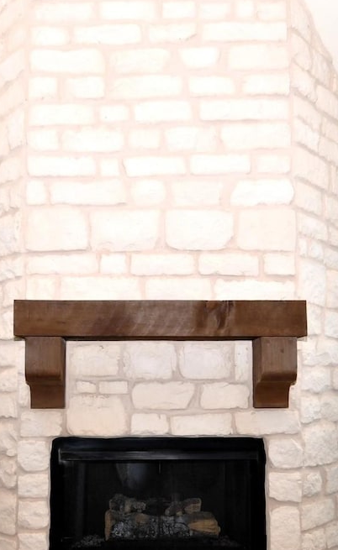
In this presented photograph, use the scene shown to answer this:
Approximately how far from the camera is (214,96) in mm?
2648

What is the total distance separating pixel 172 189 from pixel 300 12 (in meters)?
1.07

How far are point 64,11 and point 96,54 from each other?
0.25m

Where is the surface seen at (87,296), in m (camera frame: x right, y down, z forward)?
(-0.35, 0.10, 2.46)

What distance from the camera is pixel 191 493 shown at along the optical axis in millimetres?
2472

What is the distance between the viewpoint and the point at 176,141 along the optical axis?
2608 mm

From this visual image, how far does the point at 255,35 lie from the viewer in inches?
106

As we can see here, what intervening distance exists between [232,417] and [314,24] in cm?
194

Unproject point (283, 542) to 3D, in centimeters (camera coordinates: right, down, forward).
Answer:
(49, 114, 234)

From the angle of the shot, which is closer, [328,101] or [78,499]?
[78,499]

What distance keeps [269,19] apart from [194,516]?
2.27 metres

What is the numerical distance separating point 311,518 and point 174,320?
110 centimetres

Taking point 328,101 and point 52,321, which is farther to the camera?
point 328,101

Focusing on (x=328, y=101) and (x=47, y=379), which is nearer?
(x=47, y=379)

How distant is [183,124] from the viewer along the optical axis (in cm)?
262

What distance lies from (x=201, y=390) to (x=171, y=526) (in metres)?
0.62

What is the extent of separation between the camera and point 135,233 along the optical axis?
252 cm

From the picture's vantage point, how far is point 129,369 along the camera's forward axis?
2461 millimetres

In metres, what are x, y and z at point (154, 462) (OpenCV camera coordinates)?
(-0.07, 0.83, 2.46)

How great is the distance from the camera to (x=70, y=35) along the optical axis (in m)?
2.70

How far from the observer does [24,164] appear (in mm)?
2569
